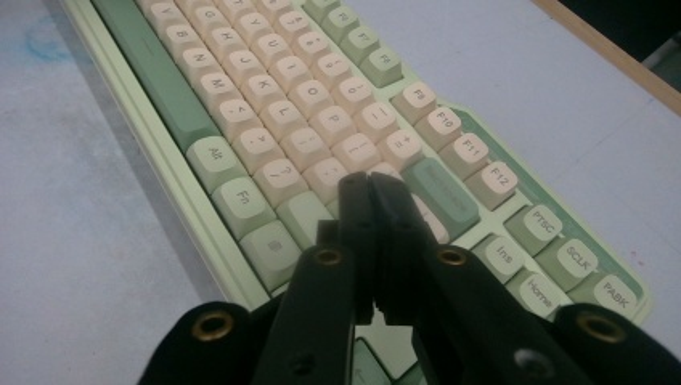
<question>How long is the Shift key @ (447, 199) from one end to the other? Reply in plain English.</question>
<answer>around 3.5 cm</answer>
